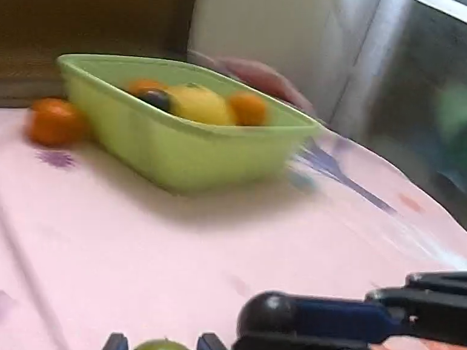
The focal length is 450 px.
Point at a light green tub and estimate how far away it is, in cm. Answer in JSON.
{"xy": [207, 152], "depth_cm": 27.2}
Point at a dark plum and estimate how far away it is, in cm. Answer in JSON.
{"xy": [268, 316], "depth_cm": 17.4}
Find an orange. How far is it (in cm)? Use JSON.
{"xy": [54, 122], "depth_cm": 30.2}
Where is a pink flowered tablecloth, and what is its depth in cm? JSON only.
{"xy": [13, 237], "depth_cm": 21.0}
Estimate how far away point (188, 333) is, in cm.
19.2
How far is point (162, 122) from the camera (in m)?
0.257
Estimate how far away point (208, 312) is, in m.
0.207
